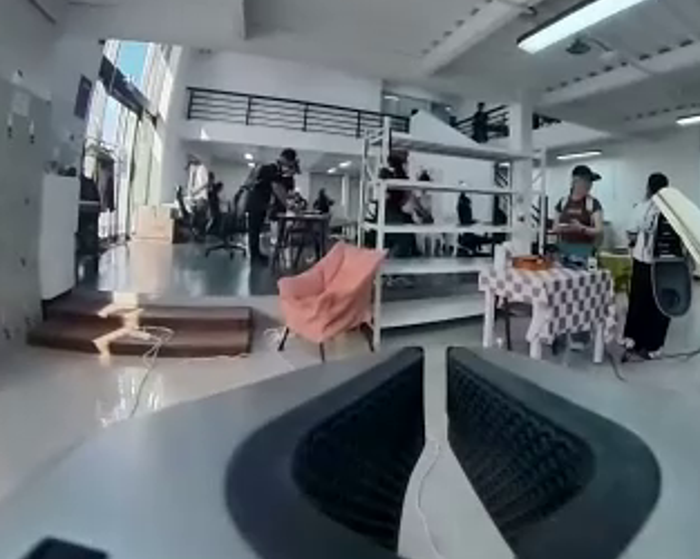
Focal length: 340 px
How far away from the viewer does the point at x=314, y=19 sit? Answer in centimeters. Approx. 240.3cm.
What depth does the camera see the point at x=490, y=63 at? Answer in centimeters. Approx. 280.4cm.
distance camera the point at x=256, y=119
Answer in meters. Approx. 5.797m.
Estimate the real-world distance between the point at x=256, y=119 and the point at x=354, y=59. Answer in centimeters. Approx. 347.2cm.
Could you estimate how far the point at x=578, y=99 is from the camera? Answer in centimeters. Approx. 301.5cm.
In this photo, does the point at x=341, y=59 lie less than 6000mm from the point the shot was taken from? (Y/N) Y.
